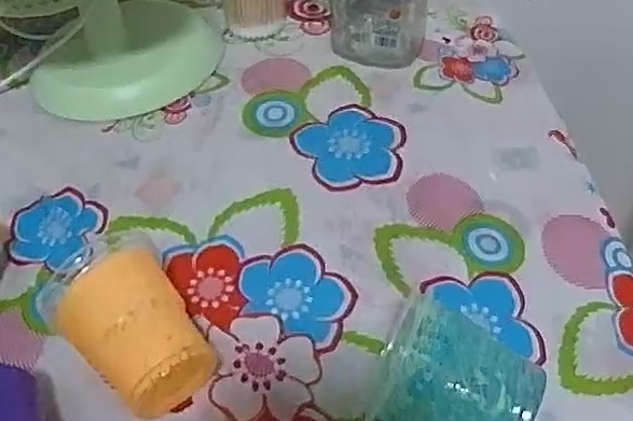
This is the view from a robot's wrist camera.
If the left and right halves of the photo were swapped, would the orange cup end up in the right half?

yes

If you had to point to where the orange cup is, would you point right or left of centre?

left

